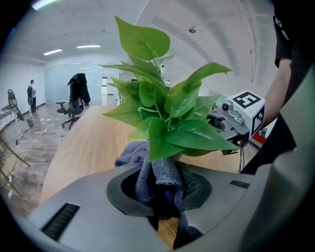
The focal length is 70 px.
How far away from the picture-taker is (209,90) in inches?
193.04

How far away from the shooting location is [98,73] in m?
3.09

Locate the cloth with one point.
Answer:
(153, 169)

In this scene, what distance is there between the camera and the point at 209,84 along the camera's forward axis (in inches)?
181.98

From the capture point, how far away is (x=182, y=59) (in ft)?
11.75
